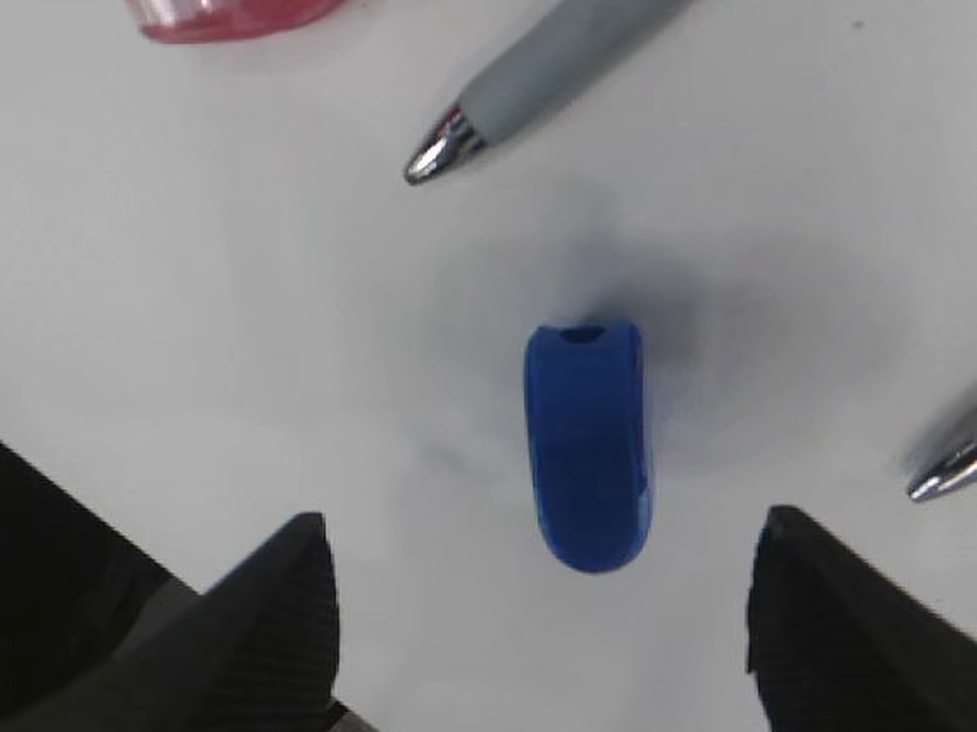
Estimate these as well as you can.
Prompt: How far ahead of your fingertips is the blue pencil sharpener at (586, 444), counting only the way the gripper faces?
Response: ~0.6 in.

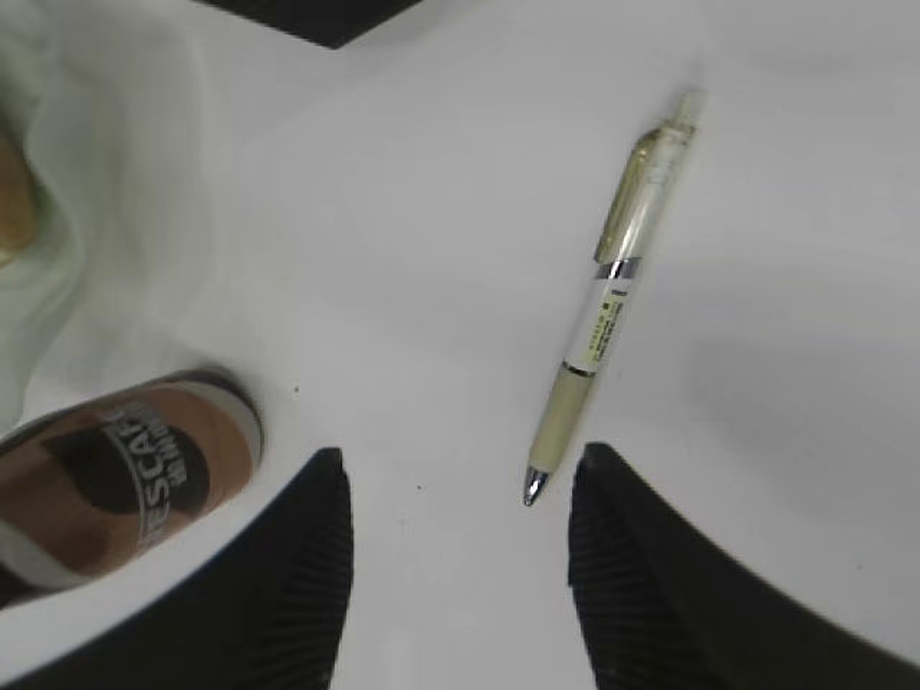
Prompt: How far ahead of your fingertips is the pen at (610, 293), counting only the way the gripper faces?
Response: ~4.3 in.

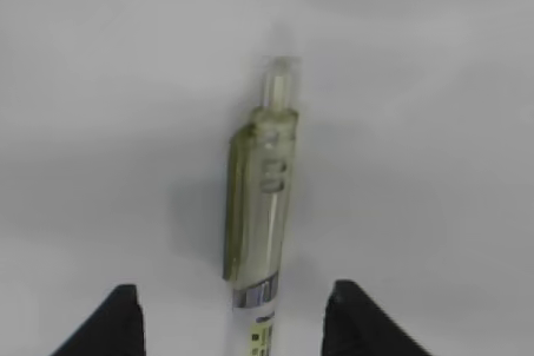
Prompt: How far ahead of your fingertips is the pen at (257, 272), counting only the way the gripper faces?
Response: ~0.9 in.

